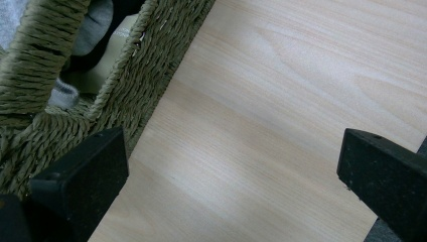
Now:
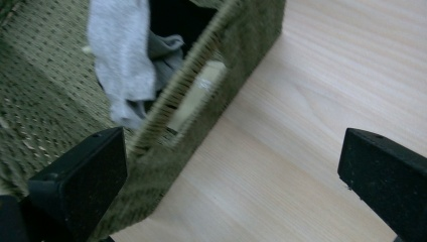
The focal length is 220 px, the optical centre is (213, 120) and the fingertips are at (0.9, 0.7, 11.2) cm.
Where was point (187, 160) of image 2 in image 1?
[138, 138]
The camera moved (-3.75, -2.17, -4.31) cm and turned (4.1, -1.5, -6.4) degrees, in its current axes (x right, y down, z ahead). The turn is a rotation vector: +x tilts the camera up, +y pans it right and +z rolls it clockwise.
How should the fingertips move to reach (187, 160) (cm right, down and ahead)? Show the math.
Same point in image 1: (138, 138)
Lens distortion: small
Without the rotation = (138, 138) rotated by (-4.1, 1.5, 6.4) degrees = (141, 146)
Parallax in x = 141 - 187 = -46 px
Pixels from centre = 141 - 213 = -72 px
Depth = (focal length * move right - pixels from centre * move ahead) / parallax = (220 * (-3.75) - (-72) * (-4.31)) / (-46) = (-825 - 310.32) / (-46) = -1135.32 / (-46) = 24.7 cm
Right of the camera = (x - centre x) * depth / focal length = (187 - 213) * 24.7 / 220 = -2.9 cm
Down from the camera = (y - centre y) * depth / focal length = (160 - 120) * 24.7 / 220 = 4.5 cm
Offset = (right, down, depth) - fingertips = (-2.9, 4.5, 24.7) - (0.9, 0.7, 11.2) = (-3.8, 3.8, 13.5) cm
Between the fingers? no
